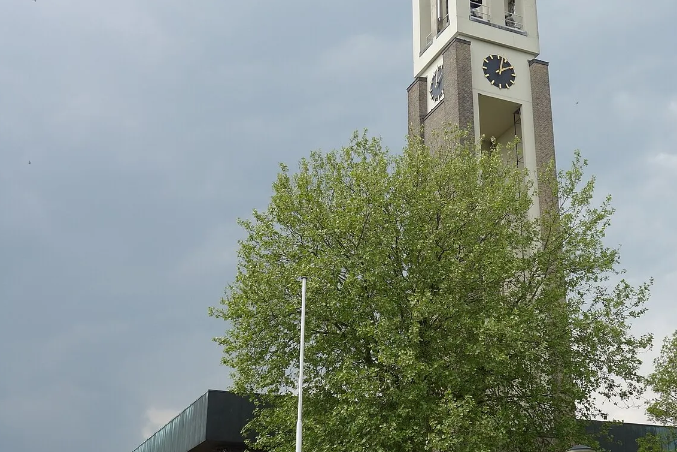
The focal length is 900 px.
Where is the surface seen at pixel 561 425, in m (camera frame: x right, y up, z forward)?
(6.87, -6.16, 27.27)

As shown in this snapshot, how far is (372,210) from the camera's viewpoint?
89.4 feet

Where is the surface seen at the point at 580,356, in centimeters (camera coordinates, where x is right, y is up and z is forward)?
(767, -414, 2798)

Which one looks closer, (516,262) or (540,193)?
(516,262)

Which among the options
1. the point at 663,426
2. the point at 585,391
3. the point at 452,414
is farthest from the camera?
the point at 663,426

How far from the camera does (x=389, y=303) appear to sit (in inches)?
1020

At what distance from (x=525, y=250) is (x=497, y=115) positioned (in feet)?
50.2

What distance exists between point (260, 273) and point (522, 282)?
829cm

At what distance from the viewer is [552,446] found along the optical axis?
27.8 metres

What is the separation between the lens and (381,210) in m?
27.2

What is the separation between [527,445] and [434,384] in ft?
12.9

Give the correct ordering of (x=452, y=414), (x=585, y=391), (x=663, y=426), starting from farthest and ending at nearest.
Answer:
1. (x=663, y=426)
2. (x=585, y=391)
3. (x=452, y=414)

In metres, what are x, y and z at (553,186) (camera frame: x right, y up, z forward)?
(7.72, 1.44, 31.83)

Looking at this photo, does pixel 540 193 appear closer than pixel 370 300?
No

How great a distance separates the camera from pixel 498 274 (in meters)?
27.0

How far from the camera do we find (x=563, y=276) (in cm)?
2928

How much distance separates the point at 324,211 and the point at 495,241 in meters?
5.39

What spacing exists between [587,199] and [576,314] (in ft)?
13.9

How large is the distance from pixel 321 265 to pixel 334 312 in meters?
1.43

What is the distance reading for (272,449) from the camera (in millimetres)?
28070

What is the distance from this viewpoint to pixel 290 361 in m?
27.9

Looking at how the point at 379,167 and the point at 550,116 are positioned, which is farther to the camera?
the point at 550,116

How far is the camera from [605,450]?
3343 centimetres
